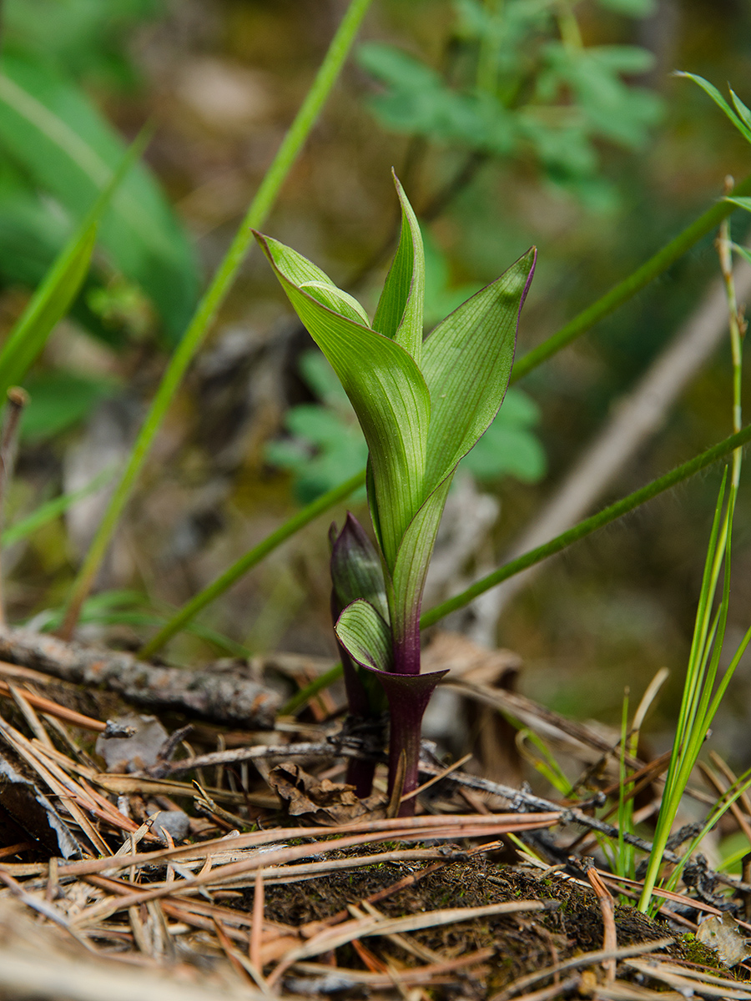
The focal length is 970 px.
Comparing the dry leaf fragment at <315, 796> and the sunlit grass blade at <696, 682>, the one that measures more along its longest axis is the sunlit grass blade.
The green plant stalk at <250, 561> is approximately 4mm in width.
The pointed leaf tip at <472, 365> is roughly 16mm across.
Lengthwise, the young orchid shoot at <401, 456> comes in at around 117mm.
The image puts the pointed leaf tip at <472, 365> at a depth of 181mm.
Between the dry leaf fragment at <315, 796> and the green leaf at <370, 394>, the nearer to the camera turns out to be the green leaf.
The sunlit grass blade at <696, 682> is at a depth of 196mm.
